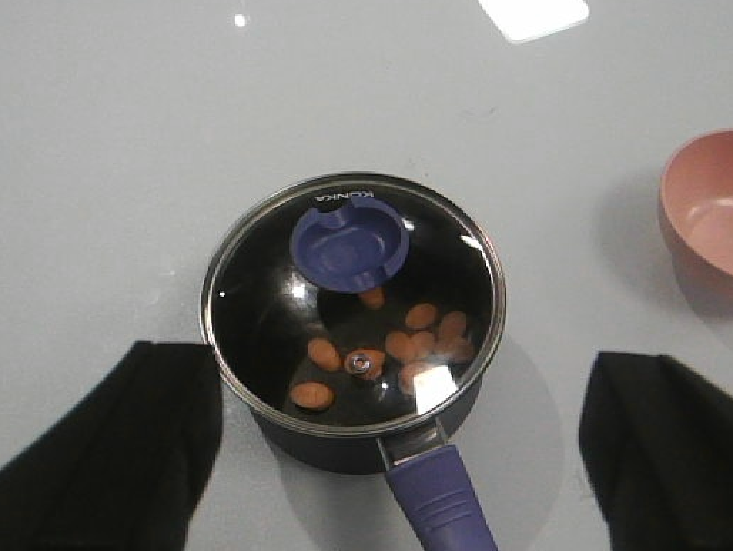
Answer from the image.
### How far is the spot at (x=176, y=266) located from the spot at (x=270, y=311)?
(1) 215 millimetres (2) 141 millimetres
2

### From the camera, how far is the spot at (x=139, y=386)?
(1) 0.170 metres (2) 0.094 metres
2

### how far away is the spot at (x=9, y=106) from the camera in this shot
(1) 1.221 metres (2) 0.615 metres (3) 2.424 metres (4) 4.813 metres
2

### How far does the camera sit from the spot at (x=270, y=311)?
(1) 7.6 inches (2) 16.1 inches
2

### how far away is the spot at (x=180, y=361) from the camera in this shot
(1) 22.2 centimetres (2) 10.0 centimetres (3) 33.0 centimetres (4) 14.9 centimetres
2

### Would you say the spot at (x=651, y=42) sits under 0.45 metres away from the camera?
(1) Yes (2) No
2

